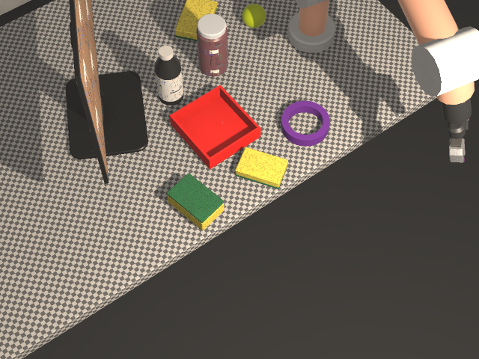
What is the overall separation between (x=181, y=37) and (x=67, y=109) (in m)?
0.33

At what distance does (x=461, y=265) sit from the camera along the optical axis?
2626mm

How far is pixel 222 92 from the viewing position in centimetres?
184.4

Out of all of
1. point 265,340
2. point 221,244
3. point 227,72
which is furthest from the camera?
point 221,244

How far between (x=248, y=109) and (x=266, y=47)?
0.18 meters

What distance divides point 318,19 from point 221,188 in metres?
0.45

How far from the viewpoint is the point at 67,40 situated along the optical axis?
196.0cm

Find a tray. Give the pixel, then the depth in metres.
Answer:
(215, 126), 1.828 metres

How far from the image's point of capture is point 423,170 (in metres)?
2.81

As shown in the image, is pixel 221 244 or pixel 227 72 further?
pixel 221 244

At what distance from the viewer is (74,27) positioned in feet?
4.46

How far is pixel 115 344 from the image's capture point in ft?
8.19

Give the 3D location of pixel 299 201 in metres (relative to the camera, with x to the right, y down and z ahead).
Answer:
(0.200, 0.073, 2.746)

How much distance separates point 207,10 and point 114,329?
1062mm

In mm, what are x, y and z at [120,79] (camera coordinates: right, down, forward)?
(-270, -227, 1887)

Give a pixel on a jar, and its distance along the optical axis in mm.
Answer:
(212, 45), 1802 mm

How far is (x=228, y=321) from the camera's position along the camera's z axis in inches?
99.67

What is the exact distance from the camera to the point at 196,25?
1.95 metres

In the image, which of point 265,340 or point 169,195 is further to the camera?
point 265,340
